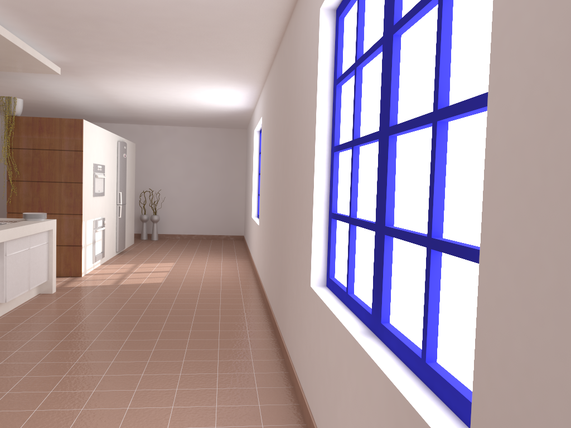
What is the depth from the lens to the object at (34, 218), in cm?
520.0
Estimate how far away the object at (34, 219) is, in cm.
520.1
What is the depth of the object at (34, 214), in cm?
519.8
